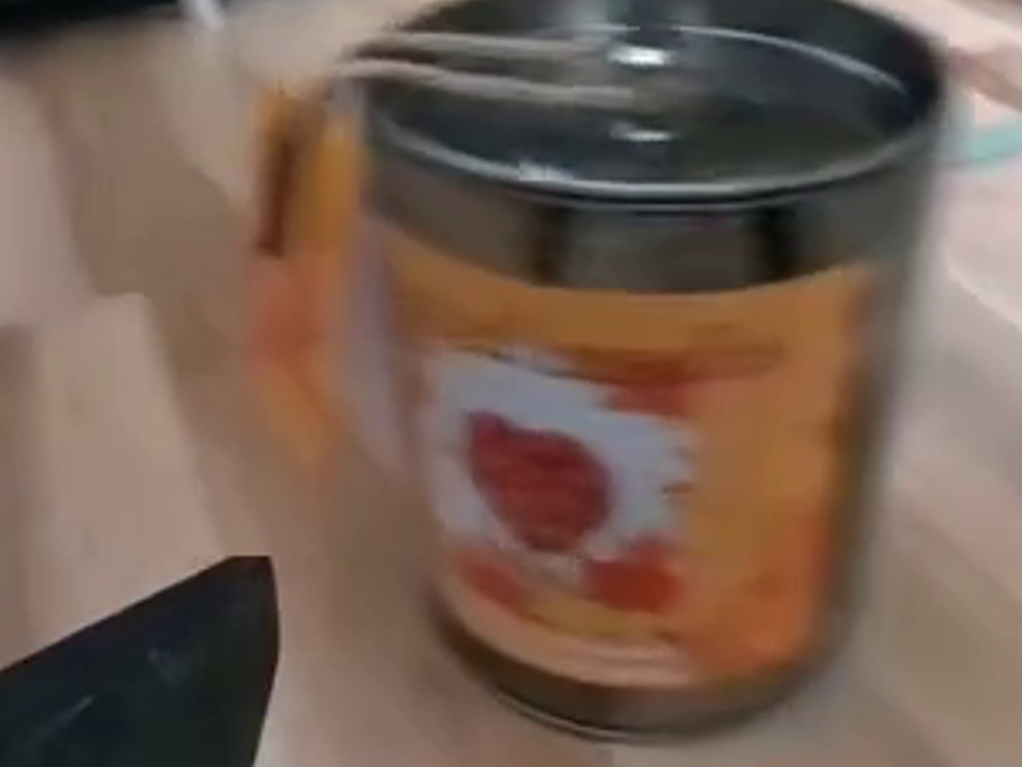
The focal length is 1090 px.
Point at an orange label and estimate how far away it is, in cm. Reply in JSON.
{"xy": [628, 420], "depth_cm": 12.7}
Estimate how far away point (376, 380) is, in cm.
14.7
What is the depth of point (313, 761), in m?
0.160
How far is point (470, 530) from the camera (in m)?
0.150
